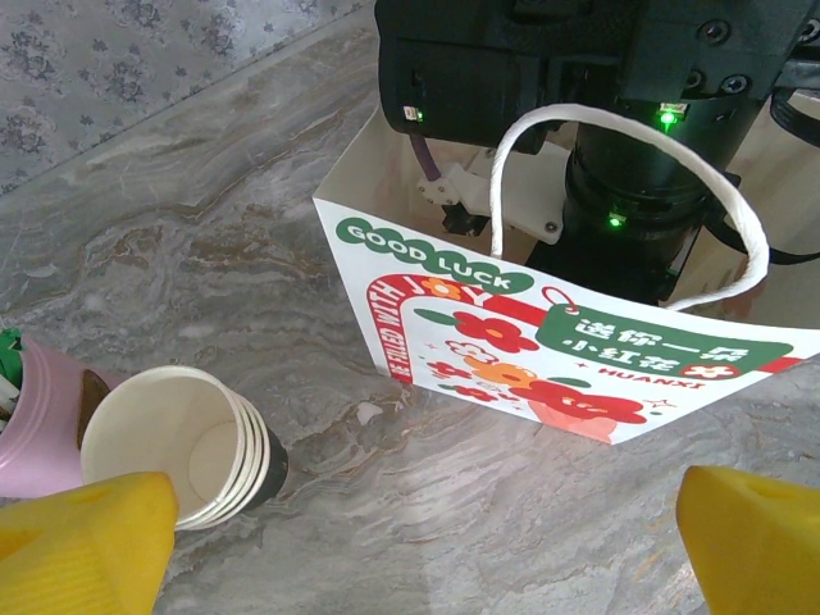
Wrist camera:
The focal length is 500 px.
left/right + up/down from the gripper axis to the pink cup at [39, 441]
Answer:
left 23.5 centimetres, down 13.3 centimetres
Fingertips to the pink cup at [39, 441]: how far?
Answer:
31.8 centimetres
